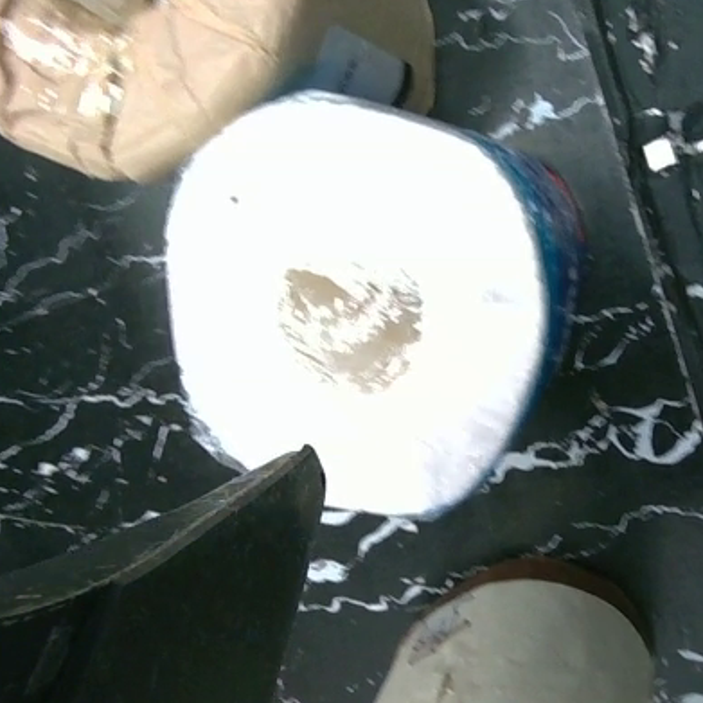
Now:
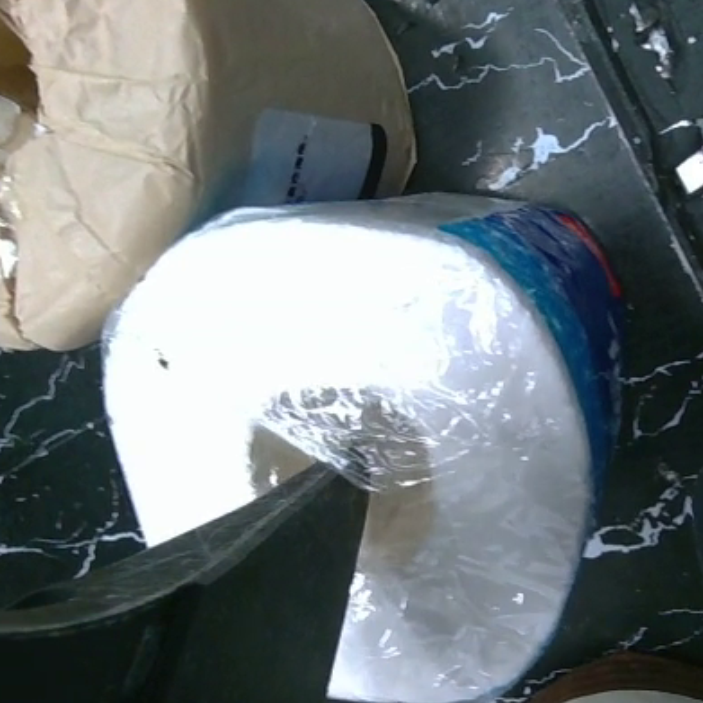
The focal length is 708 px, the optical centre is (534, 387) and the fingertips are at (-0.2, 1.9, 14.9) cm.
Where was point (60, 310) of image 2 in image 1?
[147, 147]
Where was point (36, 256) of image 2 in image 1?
[138, 101]
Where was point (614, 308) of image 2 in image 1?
[576, 248]
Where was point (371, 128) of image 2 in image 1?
[404, 65]
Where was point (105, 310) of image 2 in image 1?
[183, 153]
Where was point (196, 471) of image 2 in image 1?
[235, 298]
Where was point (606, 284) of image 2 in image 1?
[575, 232]
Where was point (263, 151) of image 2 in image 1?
[326, 58]
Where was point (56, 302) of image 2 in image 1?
[146, 141]
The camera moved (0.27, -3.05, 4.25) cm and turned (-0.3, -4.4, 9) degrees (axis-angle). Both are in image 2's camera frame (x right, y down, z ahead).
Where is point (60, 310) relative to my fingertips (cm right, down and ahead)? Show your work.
Match in image 1: (147, 147)
Lens distortion: small
With the camera's turn undone = (147, 147) rotated by (0.3, 4.4, -9) degrees = (183, 209)
Disparity in x = 183 - 60 = 123 px
Pixels from centre = 183 - 534 = -351 px
Depth = (focal length * move right - pixels from centre * move ahead) / disparity = (708 * 0.27 - (-351) * 4.25) / 123 = (191.16 - (-1491.75)) / 123 = 1682.91 / 123 = 13.7 cm
Right of the camera = (x - centre x) * depth / focal length = (60 - 534) * 13.7 / 708 = -9.2 cm
Down from the camera = (y - centre y) * depth / focal length = (310 - 387) * 13.7 / 708 = -1.5 cm
Offset = (right, down, depth) - fingertips = (-9.2, -1.5, 13.7) - (-0.2, 1.9, 14.9) = (-9.0, -3.4, -1.2) cm
Between the fingers? no
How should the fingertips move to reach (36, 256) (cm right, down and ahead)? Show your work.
Match in image 1: (138, 101)
Lens distortion: small
With the camera's turn undone = (138, 101) rotated by (0.3, 4.4, -9) degrees = (168, 167)
Disparity in x = 168 - 36 = 132 px
Pixels from centre = 168 - 534 = -366 px
Depth = (focal length * move right - pixels from centre * move ahead) / disparity = (708 * 0.27 - (-366) * 4.25) / 132 = (191.16 - (-1555.5)) / 132 = 1746.66 / 132 = 13.2 cm
Right of the camera = (x - centre x) * depth / focal length = (36 - 534) * 13.2 / 708 = -9.3 cm
Down from the camera = (y - centre y) * depth / focal length = (256 - 387) * 13.2 / 708 = -2.4 cm
Offset = (right, down, depth) - fingertips = (-9.3, -2.4, 13.2) - (-0.2, 1.9, 14.9) = (-9.1, -4.3, -1.7) cm
Between the fingers? no
